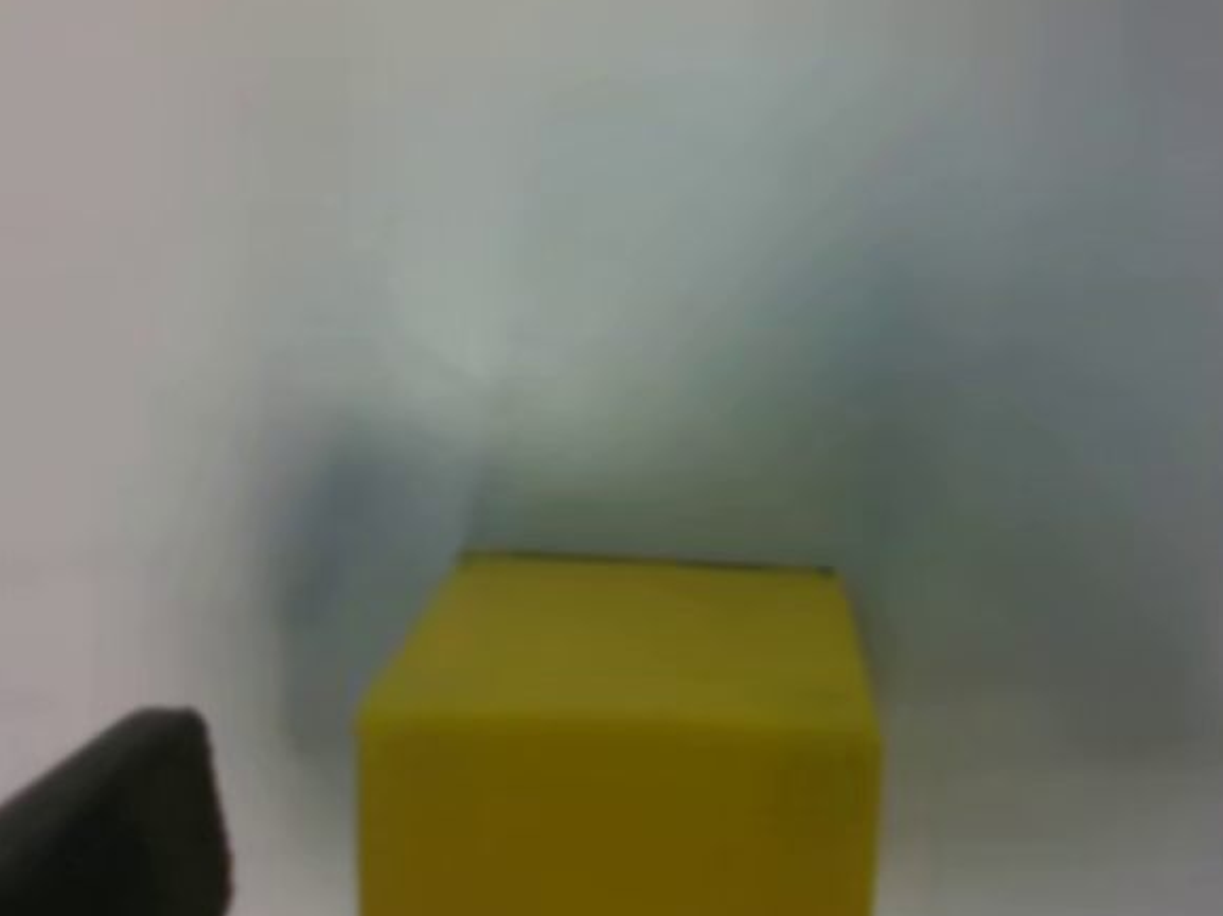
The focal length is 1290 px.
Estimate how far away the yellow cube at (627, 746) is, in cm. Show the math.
True span ~ 3.6 cm
Edge pixels: (359, 746), (878, 746)
Span in the image = 878 - 359 = 519 px
Distance = focal length * true span / span in the image = 1290 * 3.6 / 519 = 8.9 cm
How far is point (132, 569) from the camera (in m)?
0.135
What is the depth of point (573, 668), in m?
0.099
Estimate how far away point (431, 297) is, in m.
0.130
